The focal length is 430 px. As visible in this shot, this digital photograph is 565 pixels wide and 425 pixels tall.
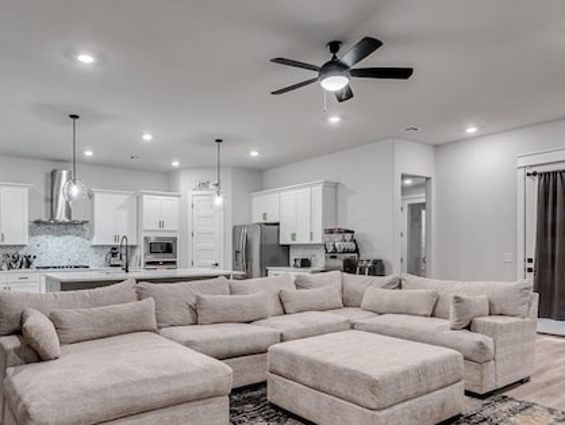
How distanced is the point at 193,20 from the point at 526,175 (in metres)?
5.16

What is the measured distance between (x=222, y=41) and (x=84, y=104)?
2.20 metres

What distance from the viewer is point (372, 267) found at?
22.0 feet

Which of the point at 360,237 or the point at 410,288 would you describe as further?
the point at 360,237

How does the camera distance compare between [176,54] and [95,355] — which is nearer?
[95,355]

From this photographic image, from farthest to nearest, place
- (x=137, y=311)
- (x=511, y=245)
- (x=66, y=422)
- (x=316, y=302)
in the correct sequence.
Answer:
1. (x=511, y=245)
2. (x=316, y=302)
3. (x=137, y=311)
4. (x=66, y=422)

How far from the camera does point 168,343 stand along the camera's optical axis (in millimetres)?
2987

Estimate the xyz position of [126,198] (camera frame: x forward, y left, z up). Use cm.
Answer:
(821, 309, 27)

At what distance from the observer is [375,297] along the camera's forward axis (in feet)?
15.9

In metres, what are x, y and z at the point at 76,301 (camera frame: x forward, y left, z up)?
(3.19, 1.63, -0.70)

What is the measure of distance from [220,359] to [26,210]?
5526mm

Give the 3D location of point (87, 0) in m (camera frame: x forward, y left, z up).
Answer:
(2.83, 1.30, 1.39)

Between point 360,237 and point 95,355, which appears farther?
point 360,237

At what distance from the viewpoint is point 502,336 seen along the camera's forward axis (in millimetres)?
3690

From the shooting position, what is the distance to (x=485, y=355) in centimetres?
353

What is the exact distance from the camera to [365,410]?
2.49 m

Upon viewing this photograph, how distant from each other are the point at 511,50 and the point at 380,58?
3.45 feet

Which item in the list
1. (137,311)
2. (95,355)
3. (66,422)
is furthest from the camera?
(137,311)

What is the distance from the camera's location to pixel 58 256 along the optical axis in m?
7.63

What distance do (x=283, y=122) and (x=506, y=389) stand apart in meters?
3.85

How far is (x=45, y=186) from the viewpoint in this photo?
7558 mm

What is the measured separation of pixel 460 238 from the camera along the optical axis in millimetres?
7001

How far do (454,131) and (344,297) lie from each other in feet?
9.86
